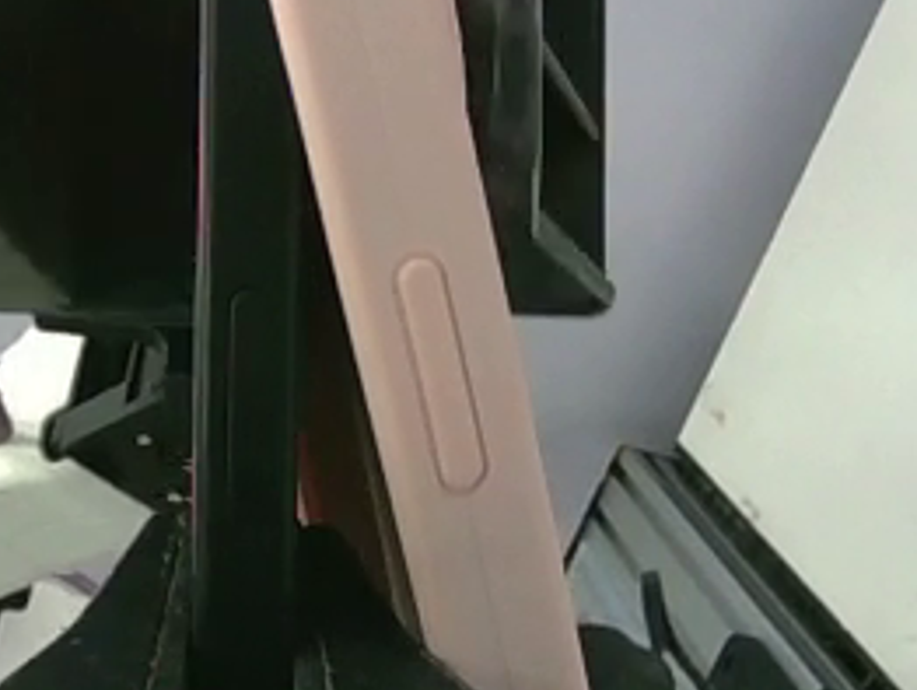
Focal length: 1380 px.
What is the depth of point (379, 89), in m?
0.102
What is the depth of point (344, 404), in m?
0.118
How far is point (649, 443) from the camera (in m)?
0.824
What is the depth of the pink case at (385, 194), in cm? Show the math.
Physical size ≈ 1.3 cm
Opposite edges: (318, 210), (478, 174)
Size in the image = √((478 - 318)² + (210 - 174)²) = 164 px
Depth = focal length · physical size / size in the image = 1380 · 1.3 / 164 = 10.9 cm
